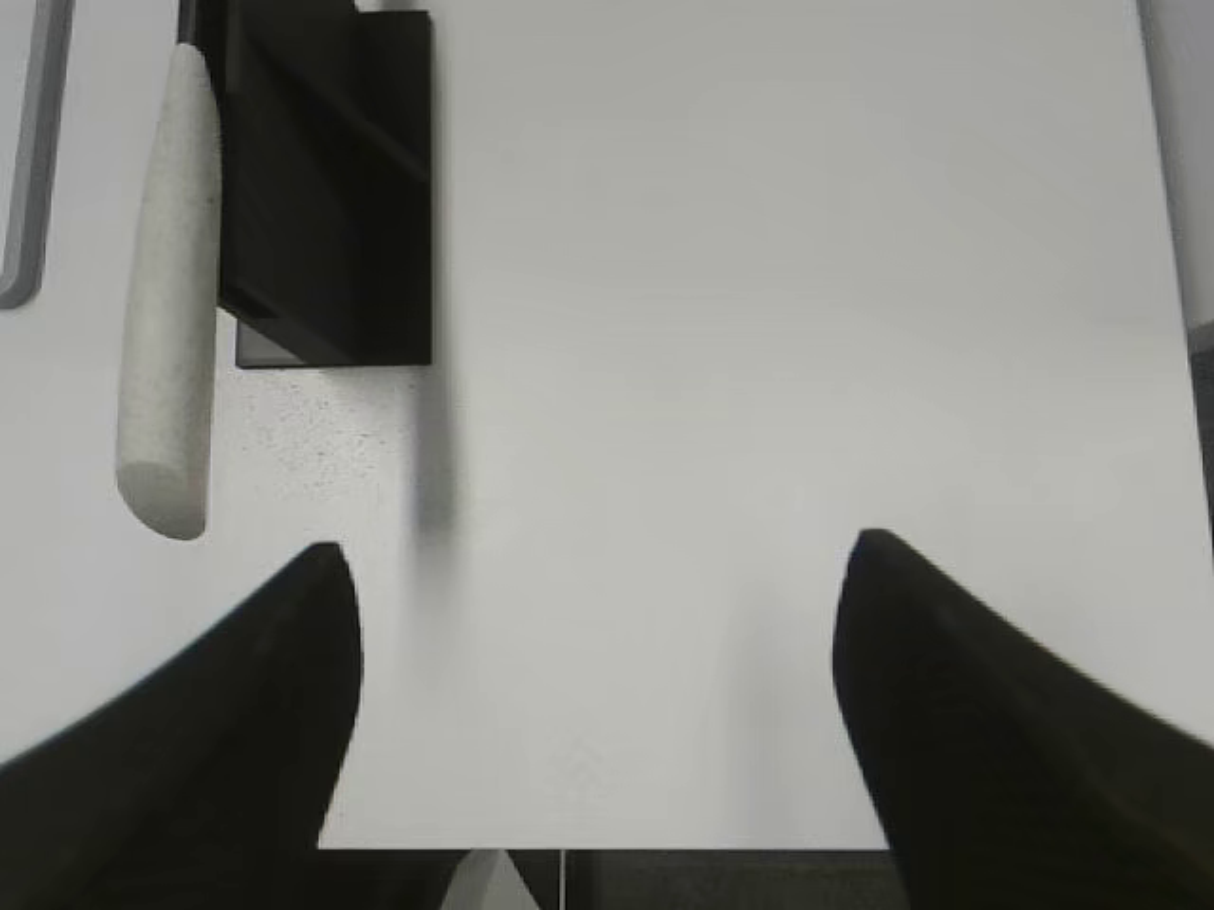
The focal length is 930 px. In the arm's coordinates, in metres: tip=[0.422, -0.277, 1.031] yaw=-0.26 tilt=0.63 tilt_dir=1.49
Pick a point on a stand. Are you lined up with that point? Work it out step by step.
Stand: pixel (332, 190)
Spot straight below the gripper: (674, 604)
Gap right in the image ≈ -0.122 m
Gap up in the image ≈ 0.155 m
Image right, in the arm's axes = (cos(yaw), sin(yaw)) = (cos(-0.26), sin(-0.26)) = (0.966, -0.257)
Image up, in the arm's axes = (-sin(yaw), cos(yaw)) = (0.257, 0.966)
Move = gap right * image right + gap up * image up = -0.122 * (0.966, -0.257) + 0.155 * (0.257, 0.966) = (-0.078, 0.181) m
Target = tip + move = (0.422, -0.277) + (-0.078, 0.181) = (0.344, -0.096) m
Distance to move = sqrt((-0.078)^2 + 0.181^2) = 0.197 m
Lined up (within 0.02 m)? 0.197 >= 0.02, so no
